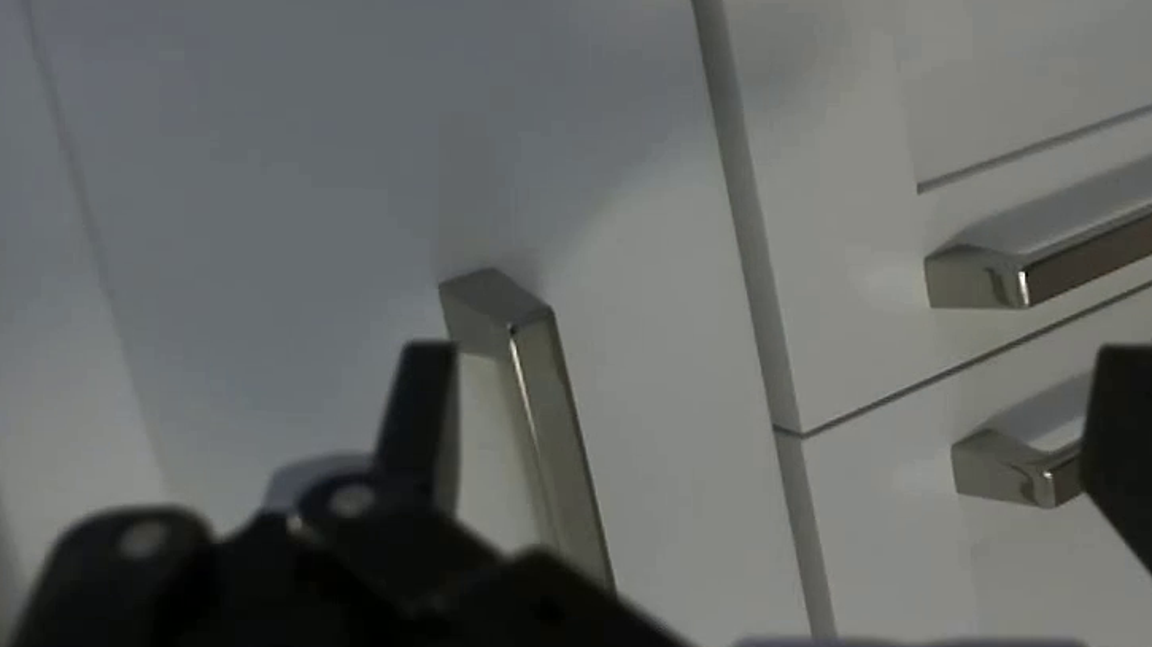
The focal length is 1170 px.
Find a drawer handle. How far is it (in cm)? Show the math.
Position in the image: (547, 444)
Edges: (477, 271), (612, 574)
Size in the image = sqrt((612 - 477)^2 + (574 - 271)^2) = 332 px
Actual size: about 7.7 cm
Distance from the camera = focal length * actual size / size in the image = 1170 * 7.7 / 332 = 27.1 cm
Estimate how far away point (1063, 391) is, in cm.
38.4
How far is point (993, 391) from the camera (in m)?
0.370
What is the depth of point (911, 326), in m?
0.352
